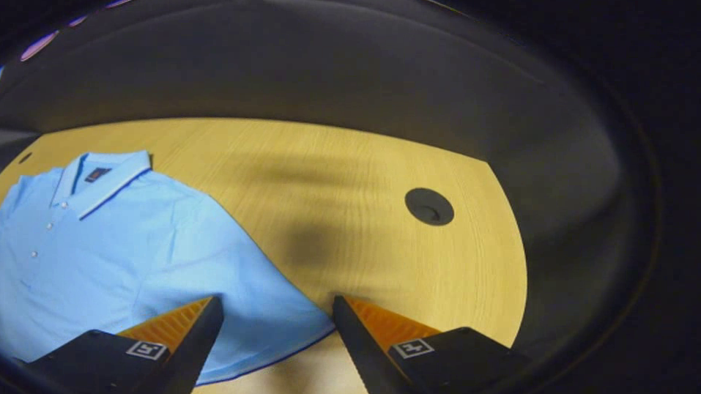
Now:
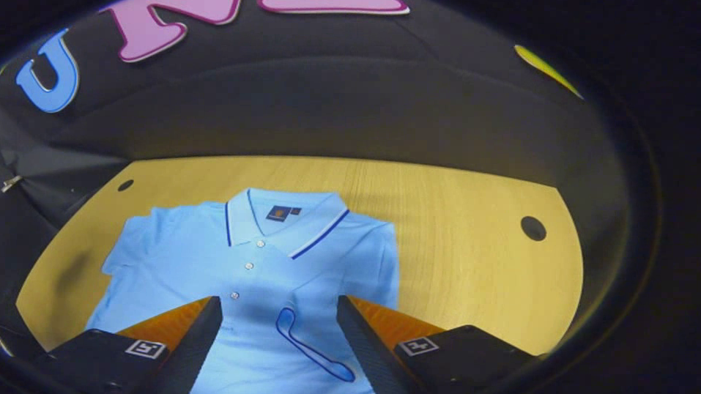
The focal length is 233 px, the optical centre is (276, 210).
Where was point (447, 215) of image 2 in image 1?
[282, 177]
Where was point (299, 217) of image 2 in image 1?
[103, 177]
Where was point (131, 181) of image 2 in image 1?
[30, 153]
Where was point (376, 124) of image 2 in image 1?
[203, 72]
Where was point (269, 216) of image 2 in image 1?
[87, 178]
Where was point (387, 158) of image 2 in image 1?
[234, 113]
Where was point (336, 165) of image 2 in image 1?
[177, 123]
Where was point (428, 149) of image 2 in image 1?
[279, 98]
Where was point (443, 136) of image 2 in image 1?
[294, 79]
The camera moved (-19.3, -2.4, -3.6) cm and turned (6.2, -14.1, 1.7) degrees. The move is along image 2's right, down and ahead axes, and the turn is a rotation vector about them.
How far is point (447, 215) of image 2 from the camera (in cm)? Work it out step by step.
Match in image 1: (282, 177)
Lens distortion: too large to triangulate
Estimated depth ≈ 28.6 cm
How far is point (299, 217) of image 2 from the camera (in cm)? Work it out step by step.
Match in image 1: (103, 177)
Lens distortion: too large to triangulate
Estimated depth ≈ 32.9 cm
